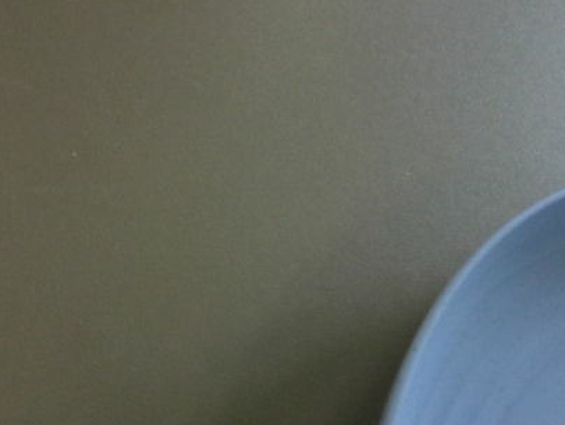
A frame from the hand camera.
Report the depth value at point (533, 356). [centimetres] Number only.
18.6
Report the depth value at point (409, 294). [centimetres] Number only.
18.4
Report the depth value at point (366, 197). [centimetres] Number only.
18.8
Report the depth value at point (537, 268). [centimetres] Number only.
18.6
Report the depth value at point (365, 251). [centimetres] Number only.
18.3
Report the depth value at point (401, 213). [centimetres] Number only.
19.0
